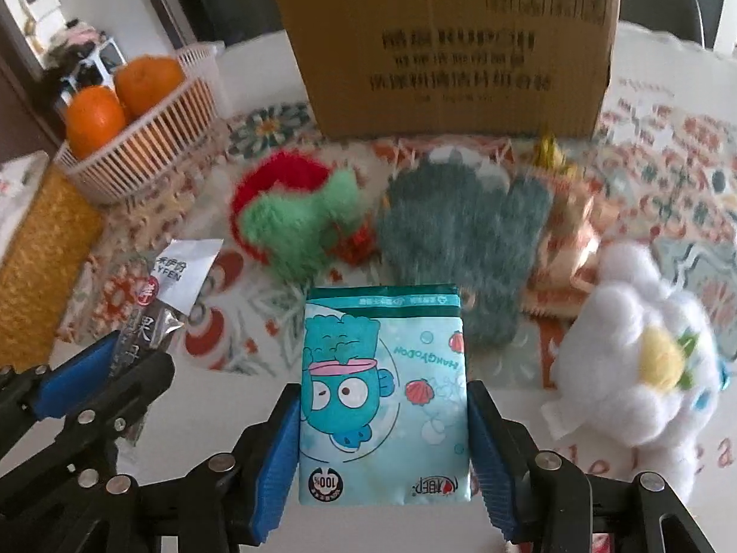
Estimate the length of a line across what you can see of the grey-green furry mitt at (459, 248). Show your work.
Real span ≈ 8.1 cm
Endpoints: (376, 225), (531, 269)
Apparent span = √((531 - 376)² + (269 - 225)²) = 161 px
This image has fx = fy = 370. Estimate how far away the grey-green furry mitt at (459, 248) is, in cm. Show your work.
Distance from the camera = focal length × real span / apparent span = 370 × 8.1 / 161 = 18.6 cm
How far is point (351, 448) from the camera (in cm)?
9.9
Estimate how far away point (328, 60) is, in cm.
22.4
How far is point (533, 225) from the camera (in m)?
0.176
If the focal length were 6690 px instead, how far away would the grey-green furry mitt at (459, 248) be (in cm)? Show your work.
Distance from the camera = focal length × real span / apparent span = 6690 × 8.1 / 161 = 336.6 cm
